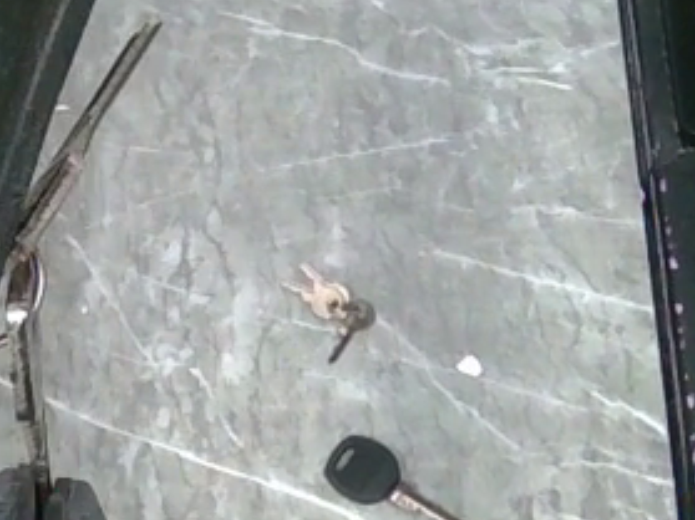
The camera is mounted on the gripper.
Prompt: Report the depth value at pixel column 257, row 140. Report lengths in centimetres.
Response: 54.8 cm

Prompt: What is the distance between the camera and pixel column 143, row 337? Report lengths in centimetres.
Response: 49.9 cm

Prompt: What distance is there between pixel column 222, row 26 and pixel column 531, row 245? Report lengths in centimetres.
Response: 20.9 cm

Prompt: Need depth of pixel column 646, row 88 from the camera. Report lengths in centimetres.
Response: 52.9 cm

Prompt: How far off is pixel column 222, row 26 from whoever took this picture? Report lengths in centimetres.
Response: 59.1 cm

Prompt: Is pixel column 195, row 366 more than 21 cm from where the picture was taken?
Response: yes

